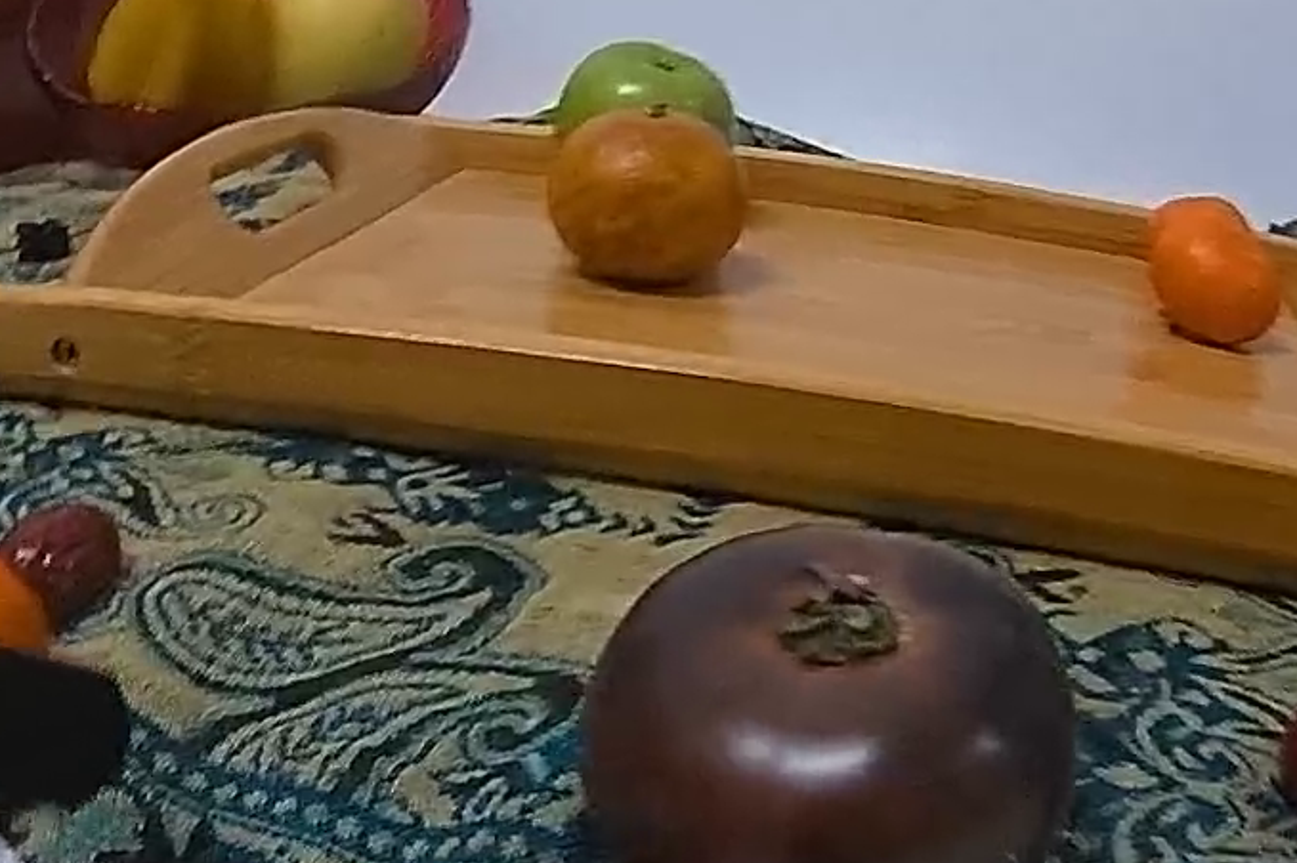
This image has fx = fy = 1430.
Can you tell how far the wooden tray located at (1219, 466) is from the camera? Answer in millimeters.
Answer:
Estimated at 246 millimeters.
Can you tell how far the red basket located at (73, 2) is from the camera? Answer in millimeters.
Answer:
Estimated at 662 millimeters.
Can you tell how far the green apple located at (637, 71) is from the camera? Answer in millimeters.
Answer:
Estimated at 425 millimeters.
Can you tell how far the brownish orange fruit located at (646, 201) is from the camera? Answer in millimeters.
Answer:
Estimated at 360 millimeters.
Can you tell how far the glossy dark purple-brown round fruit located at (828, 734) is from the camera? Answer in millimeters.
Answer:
Estimated at 164 millimeters.
